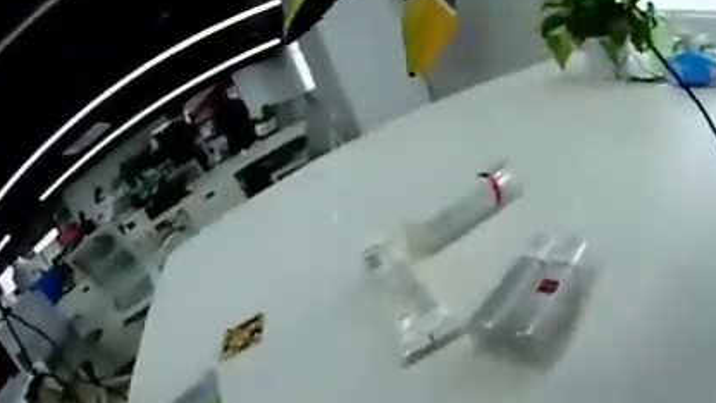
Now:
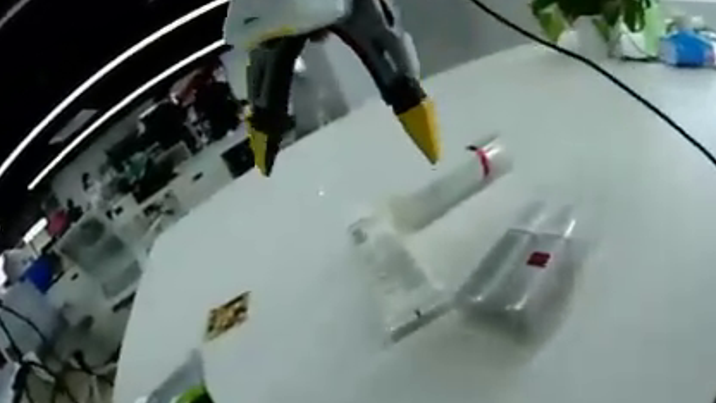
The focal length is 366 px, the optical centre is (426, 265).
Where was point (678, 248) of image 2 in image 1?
[684, 272]
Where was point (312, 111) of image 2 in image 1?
[324, 130]
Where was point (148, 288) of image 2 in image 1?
[161, 303]
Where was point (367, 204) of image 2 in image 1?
[380, 230]
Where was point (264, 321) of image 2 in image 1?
[278, 341]
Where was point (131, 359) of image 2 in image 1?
[145, 374]
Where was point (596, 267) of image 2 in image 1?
[603, 292]
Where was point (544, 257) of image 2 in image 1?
[553, 284]
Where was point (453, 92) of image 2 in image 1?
[462, 115]
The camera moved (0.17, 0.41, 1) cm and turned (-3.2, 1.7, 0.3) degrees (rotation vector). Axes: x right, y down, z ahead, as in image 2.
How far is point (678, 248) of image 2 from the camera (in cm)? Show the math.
Match in image 1: (684, 272)
Lens distortion: too large to triangulate
Depth ≈ 24.6 cm
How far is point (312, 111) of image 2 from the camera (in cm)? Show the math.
Match in image 1: (324, 130)
Lens distortion: too large to triangulate
Depth ≈ 189.4 cm
